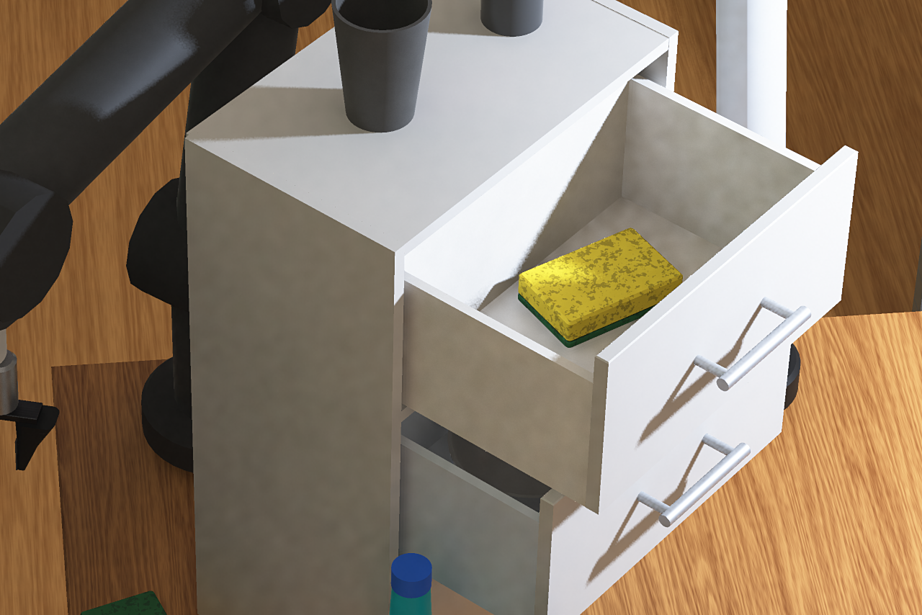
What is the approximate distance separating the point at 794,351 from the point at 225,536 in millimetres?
571

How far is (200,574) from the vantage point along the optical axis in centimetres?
316.2

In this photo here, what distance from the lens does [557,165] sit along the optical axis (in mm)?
2973

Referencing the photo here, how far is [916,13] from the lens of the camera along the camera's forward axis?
5.307m

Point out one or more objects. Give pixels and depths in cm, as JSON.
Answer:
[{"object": "cup", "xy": [381, 59], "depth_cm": 282.9}]

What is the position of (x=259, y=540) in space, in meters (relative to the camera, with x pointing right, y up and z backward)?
(-0.156, -0.181, -3.082)

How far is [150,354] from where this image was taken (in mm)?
4756

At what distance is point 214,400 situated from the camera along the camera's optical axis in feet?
9.915

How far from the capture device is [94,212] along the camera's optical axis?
4.952 m

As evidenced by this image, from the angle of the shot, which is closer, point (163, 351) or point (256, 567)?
point (256, 567)

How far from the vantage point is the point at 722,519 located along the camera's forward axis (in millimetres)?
3293

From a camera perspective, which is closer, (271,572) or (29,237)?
(29,237)

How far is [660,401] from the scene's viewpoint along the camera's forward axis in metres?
2.816

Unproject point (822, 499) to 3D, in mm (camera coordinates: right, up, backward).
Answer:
(302, -160, -3314)

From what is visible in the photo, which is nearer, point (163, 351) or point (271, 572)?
point (271, 572)

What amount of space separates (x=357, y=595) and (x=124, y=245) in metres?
1.925

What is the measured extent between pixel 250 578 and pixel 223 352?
22.6 centimetres

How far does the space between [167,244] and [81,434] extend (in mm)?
230
